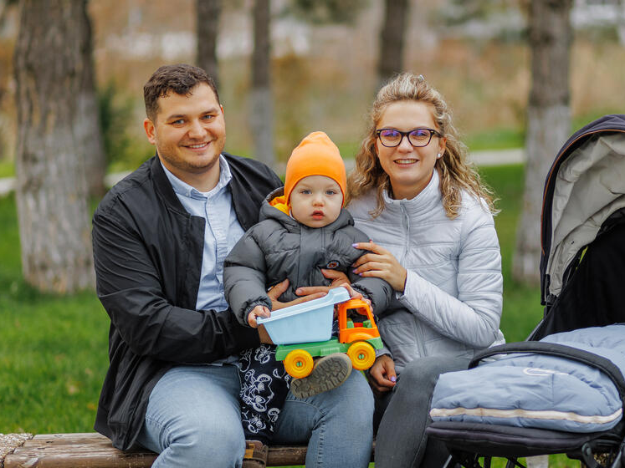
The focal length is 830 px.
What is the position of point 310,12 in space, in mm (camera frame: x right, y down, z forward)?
(-35, -4856, 18254)

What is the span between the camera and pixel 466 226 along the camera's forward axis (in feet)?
10.9

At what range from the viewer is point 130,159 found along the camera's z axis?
13006mm

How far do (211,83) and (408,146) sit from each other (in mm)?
806

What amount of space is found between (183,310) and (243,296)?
314 millimetres

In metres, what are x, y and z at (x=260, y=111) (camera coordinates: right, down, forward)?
(-0.75, -1.78, 12.18)

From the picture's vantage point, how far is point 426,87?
3350 millimetres

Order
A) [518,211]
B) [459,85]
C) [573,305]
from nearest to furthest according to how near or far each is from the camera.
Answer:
[573,305]
[518,211]
[459,85]

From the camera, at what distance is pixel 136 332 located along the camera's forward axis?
9.89 ft

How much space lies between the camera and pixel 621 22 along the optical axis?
29.5 meters

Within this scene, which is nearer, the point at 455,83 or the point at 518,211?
the point at 518,211

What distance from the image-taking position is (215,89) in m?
3.29

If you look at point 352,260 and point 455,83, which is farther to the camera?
point 455,83

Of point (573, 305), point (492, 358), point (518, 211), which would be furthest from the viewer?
point (518, 211)

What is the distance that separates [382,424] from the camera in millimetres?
2953

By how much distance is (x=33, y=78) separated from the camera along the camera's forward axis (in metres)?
6.68

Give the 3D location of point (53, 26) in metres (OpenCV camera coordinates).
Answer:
(-2.02, -1.63, 6.62)

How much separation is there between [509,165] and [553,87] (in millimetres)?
8537

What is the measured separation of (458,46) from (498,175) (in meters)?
17.8

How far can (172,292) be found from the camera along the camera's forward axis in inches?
126

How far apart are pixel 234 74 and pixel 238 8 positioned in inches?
96.0

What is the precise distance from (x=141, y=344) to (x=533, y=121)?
4.88 m

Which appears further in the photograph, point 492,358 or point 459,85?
point 459,85
